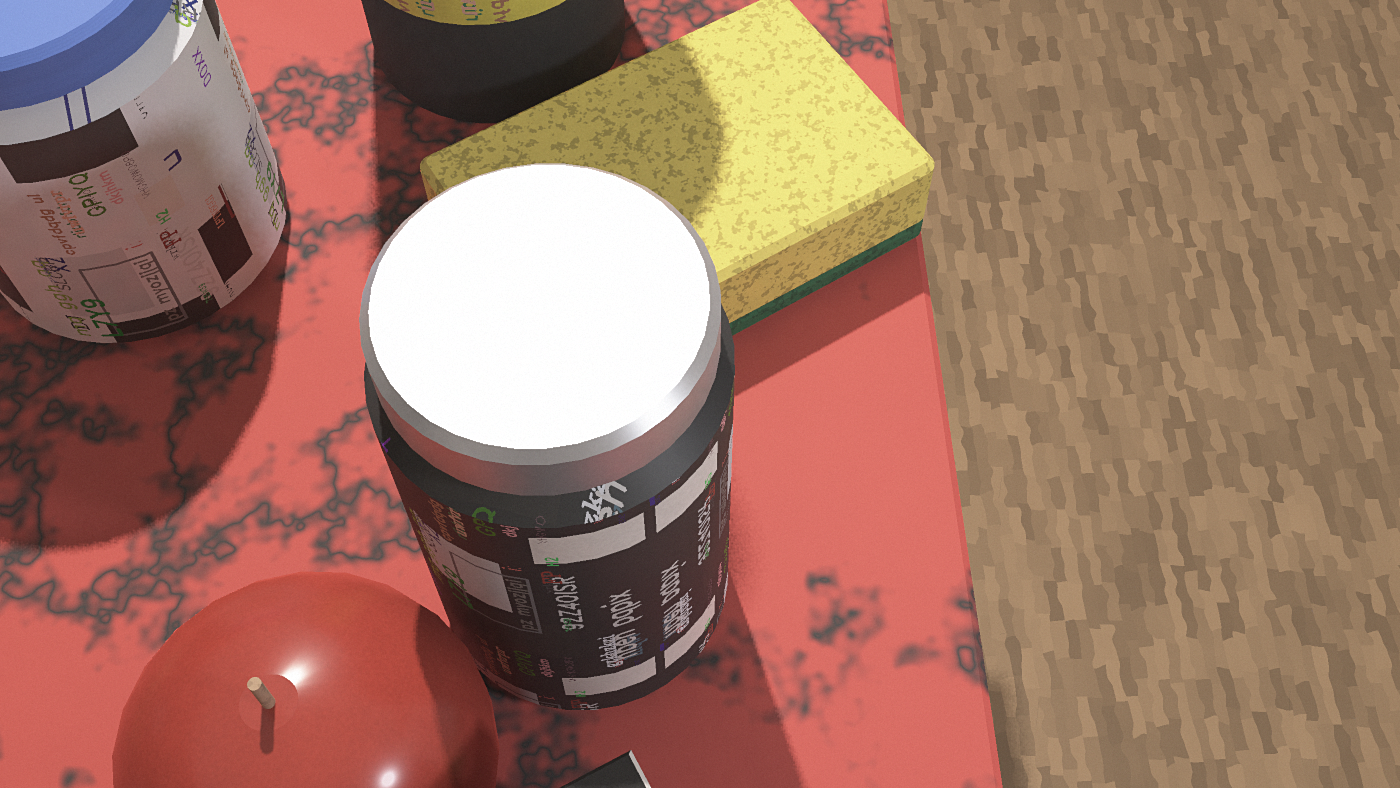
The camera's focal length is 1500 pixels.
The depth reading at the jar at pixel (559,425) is 10 inches.
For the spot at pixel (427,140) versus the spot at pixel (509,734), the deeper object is the spot at pixel (427,140).
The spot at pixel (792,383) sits 15 inches from the camera.
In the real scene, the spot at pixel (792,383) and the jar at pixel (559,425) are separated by 6 inches, point to point.
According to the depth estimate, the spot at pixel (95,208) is 14 inches from the camera.
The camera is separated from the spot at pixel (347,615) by 11 inches.
